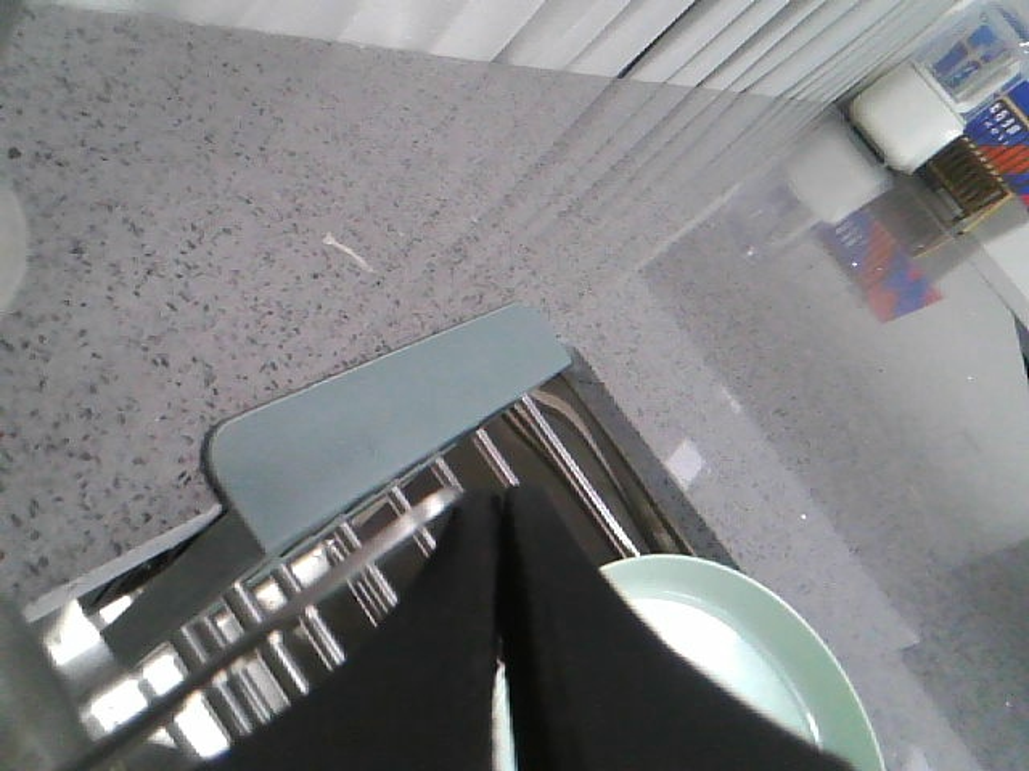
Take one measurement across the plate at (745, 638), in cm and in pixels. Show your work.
True size ≈ 12.5 cm
Edges: (638, 558), (874, 734)
Apparent size = sqrt((874 - 638)^2 + (734 - 558)^2) = 294 px
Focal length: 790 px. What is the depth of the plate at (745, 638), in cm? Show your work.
Depth = focal length * true size / apparent size = 790 * 12.5 / 294 = 33.6 cm
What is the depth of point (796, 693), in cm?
34.1
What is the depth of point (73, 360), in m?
0.198
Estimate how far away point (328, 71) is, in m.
0.359
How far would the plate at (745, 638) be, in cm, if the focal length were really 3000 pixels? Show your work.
Depth = focal length * true size / apparent size = 3000 * 12.5 / 294 = 127.6 cm
